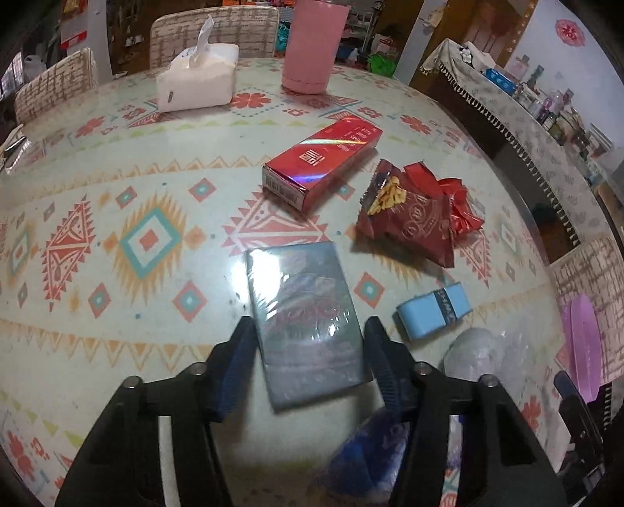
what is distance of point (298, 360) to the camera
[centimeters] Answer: 10.9 cm
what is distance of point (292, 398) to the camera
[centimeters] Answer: 10.0 cm
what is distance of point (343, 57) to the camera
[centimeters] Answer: 258.0 cm
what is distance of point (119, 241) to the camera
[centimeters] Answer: 13.4 cm
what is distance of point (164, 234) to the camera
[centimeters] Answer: 14.5 cm
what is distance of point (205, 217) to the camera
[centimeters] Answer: 15.7 cm
